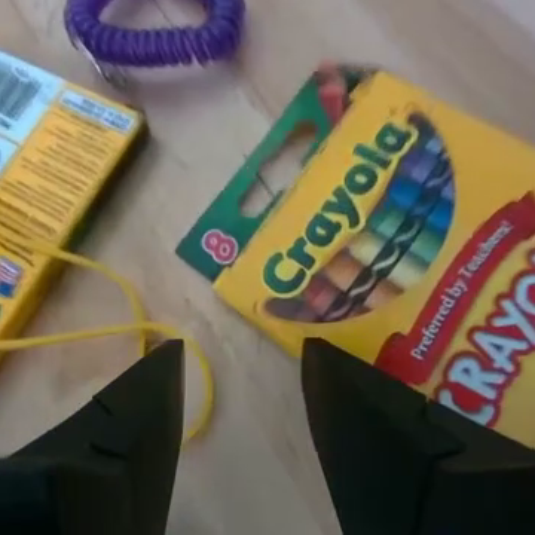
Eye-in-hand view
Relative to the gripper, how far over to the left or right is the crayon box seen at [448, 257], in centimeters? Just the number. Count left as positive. -4.5
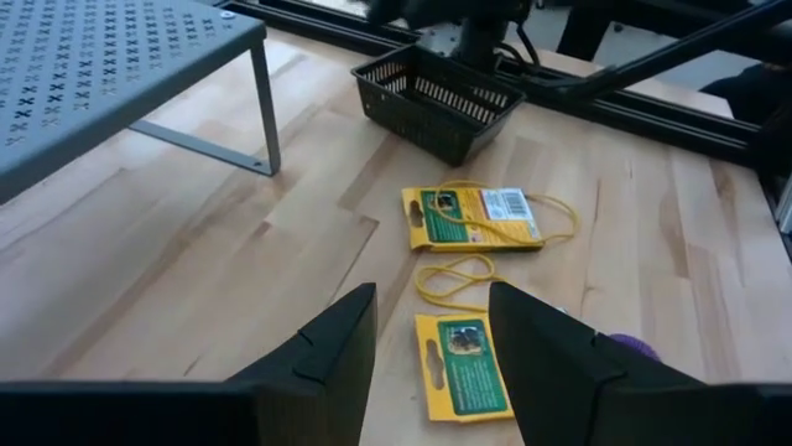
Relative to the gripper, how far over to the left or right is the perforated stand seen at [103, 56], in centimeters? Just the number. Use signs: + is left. 17.8
